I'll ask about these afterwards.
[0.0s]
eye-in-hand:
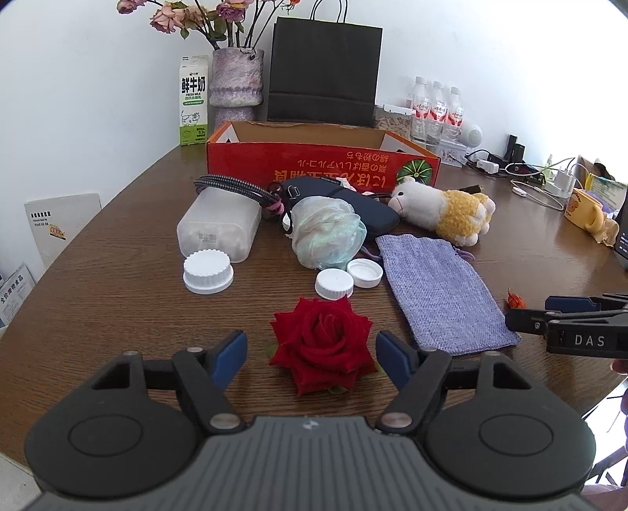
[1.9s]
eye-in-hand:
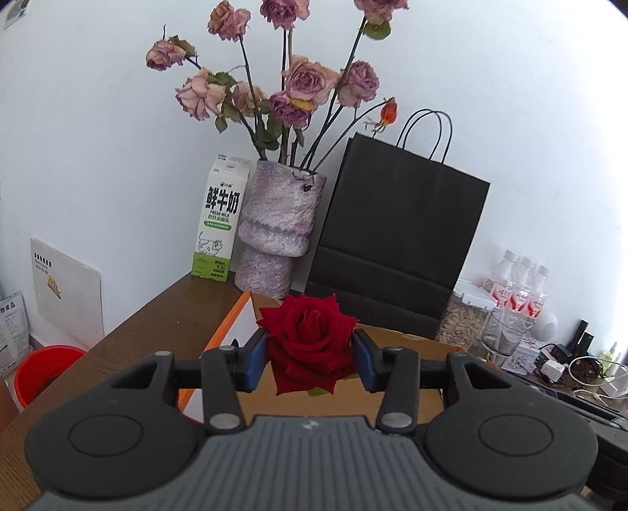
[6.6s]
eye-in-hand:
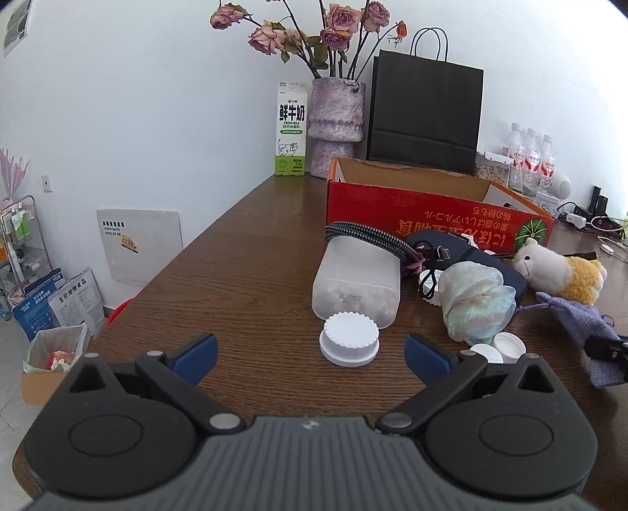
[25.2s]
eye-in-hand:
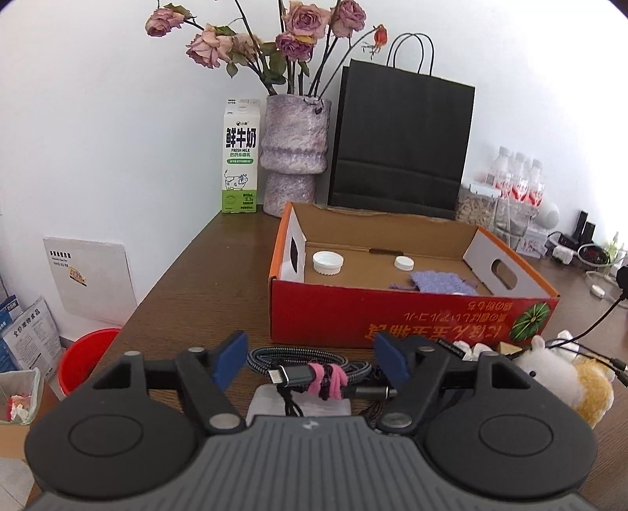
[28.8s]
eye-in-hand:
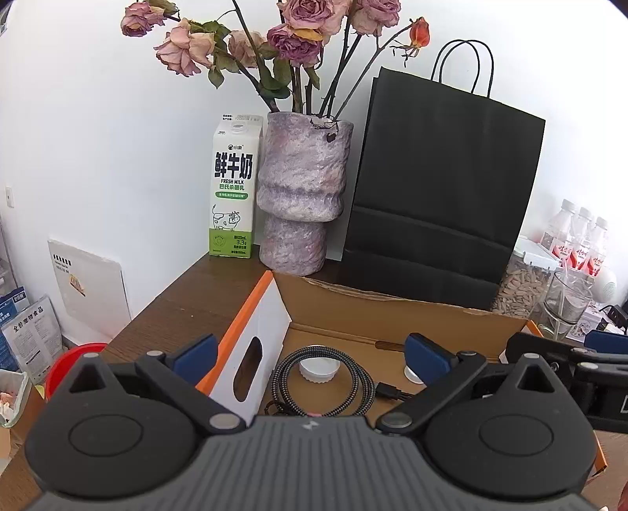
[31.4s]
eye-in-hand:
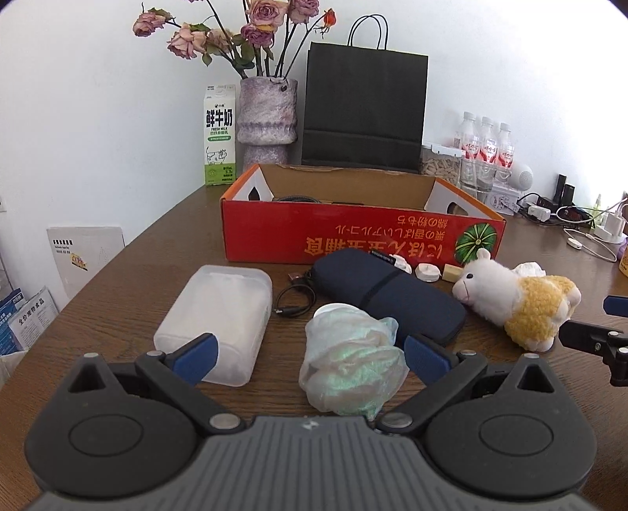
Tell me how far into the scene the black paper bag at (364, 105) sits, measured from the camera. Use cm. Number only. 52.4
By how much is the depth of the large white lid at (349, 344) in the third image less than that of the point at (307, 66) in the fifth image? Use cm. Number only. 10.3
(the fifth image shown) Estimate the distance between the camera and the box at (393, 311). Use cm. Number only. 30.3
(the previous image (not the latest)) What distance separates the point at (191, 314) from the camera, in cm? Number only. 32.7
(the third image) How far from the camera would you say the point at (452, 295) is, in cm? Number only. 18.9
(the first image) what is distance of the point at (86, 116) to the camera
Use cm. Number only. 60.2
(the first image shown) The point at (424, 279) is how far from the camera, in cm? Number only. 23.9
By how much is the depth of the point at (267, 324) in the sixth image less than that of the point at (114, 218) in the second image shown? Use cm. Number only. 41.4
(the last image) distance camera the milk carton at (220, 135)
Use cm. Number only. 56.4
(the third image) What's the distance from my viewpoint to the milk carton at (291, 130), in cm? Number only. 61.9
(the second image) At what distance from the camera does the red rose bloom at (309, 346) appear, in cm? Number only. 12.6
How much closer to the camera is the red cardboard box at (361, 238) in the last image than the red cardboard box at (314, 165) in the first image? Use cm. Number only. 6.5
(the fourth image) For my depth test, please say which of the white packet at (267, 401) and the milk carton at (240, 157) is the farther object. milk carton
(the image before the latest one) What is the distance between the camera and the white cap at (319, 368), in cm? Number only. 26.3
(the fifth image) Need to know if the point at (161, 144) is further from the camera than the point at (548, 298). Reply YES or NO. YES
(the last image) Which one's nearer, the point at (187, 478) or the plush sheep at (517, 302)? point at (187, 478)
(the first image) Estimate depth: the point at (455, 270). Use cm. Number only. 24.6
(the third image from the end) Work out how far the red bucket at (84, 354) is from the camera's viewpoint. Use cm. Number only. 72.5
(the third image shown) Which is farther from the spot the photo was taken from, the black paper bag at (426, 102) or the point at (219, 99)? point at (219, 99)
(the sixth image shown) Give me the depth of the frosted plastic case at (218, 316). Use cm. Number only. 17.4
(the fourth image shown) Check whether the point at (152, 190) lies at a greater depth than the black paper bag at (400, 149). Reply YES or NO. YES
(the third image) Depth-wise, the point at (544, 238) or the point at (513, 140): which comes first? point at (544, 238)
